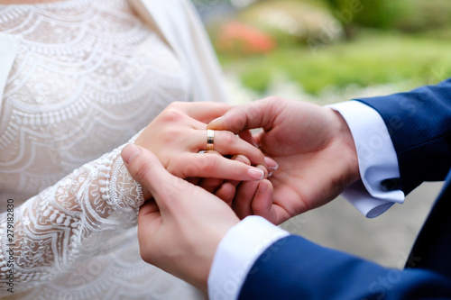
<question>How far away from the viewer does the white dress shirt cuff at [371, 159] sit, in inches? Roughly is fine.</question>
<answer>Estimated at 19 inches.</answer>
